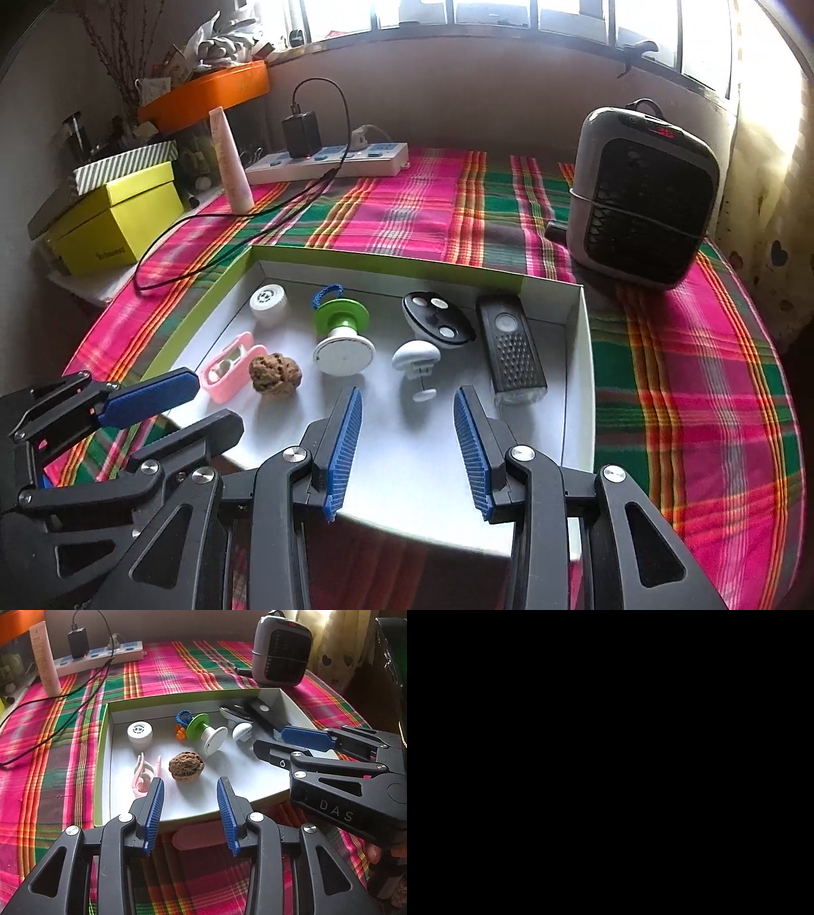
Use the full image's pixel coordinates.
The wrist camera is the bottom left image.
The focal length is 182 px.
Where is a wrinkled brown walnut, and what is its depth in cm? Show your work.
Position in the image: (186, 765)
Edge pixels: (171, 774), (201, 758)
Apparent size = sqrt((201 - 171)^2 + (774 - 758)^2) = 34 px
Physical size: about 3.0 cm
Depth = focal length * physical size / apparent size = 182 * 3.0 / 34 = 16.1 cm
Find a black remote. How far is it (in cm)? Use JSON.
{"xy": [264, 715], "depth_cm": 21.3}
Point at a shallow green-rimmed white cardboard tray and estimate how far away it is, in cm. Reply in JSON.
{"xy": [102, 742], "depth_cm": 16.1}
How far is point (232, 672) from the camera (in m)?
0.347
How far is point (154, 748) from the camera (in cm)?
19.4
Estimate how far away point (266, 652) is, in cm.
26.1
